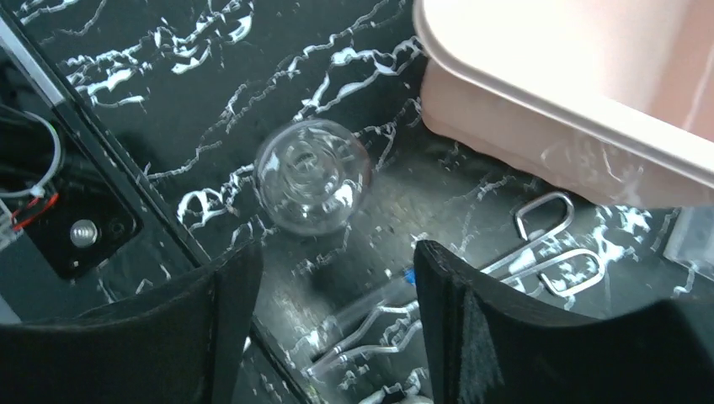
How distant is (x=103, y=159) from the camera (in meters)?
0.29

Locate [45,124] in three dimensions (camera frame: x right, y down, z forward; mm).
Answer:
(-235, -61, 272)

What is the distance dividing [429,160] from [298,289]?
14.3 cm

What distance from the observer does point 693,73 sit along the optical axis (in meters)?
0.27

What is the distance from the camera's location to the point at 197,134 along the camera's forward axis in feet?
0.95

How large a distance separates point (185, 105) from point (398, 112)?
0.17 metres

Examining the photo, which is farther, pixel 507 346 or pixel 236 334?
pixel 236 334

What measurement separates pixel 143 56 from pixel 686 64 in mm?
429

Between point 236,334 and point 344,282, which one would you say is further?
point 344,282

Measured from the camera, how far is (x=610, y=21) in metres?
0.30

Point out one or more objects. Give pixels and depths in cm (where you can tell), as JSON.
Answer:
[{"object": "black marbled desk", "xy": [253, 76], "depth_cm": 29.6}, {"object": "pink tub", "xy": [505, 76], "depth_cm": 14.6}, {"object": "clear round glass flask", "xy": [312, 186]}]

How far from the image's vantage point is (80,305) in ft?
0.89

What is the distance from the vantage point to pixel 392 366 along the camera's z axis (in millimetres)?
270

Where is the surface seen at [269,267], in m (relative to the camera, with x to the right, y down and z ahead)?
(-0.067, 0.047, 0.278)

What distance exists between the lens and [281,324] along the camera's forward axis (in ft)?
0.90

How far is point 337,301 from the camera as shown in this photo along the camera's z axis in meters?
0.28

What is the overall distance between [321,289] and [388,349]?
6.7 centimetres

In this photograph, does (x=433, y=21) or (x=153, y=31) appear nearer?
(x=433, y=21)
